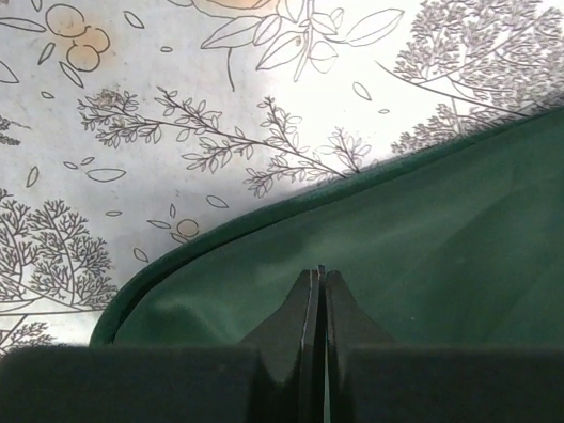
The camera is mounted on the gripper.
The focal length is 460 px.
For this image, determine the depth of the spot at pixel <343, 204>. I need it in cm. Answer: Approximately 16.8 centimeters
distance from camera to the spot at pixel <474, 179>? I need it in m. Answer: Approximately 0.170 meters
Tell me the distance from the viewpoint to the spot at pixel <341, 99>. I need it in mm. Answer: Approximately 154 millimeters
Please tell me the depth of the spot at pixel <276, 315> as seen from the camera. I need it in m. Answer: Approximately 0.101 meters
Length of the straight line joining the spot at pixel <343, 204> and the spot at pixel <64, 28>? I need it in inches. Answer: Approximately 4.0 inches
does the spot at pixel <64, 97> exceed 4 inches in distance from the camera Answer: Yes
